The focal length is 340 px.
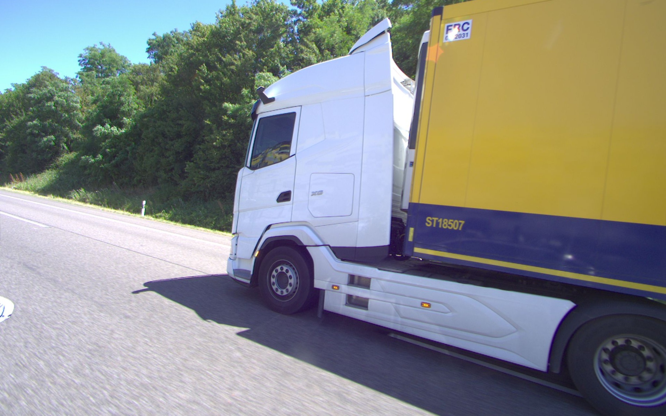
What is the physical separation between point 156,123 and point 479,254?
104ft

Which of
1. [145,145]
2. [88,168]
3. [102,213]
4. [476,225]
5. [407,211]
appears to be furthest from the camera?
[88,168]

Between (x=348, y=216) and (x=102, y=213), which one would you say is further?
(x=102, y=213)

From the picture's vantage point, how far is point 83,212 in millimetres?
20307

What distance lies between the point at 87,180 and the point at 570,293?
139ft

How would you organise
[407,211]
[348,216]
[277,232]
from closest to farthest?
[407,211]
[348,216]
[277,232]

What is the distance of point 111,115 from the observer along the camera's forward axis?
108ft

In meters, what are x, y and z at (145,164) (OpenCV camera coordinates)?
(-16.38, -4.40, 29.68)

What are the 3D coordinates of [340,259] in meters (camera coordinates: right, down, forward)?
(0.08, 0.54, 4.58)

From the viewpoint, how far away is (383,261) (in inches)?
168

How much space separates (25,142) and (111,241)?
45.8 m

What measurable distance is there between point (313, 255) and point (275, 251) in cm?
78

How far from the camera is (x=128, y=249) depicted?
9.06 m

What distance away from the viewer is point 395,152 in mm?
4286

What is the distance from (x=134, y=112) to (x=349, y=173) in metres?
35.6

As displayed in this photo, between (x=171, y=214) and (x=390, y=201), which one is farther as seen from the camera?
(x=171, y=214)

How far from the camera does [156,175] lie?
28548 millimetres

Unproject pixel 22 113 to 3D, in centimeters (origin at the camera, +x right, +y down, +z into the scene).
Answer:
(-4251, -1366, 4664)

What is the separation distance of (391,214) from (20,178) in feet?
168

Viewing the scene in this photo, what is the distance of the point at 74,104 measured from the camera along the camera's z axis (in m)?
41.1

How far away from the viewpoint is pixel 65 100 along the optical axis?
42224mm

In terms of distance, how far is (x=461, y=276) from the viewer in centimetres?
453
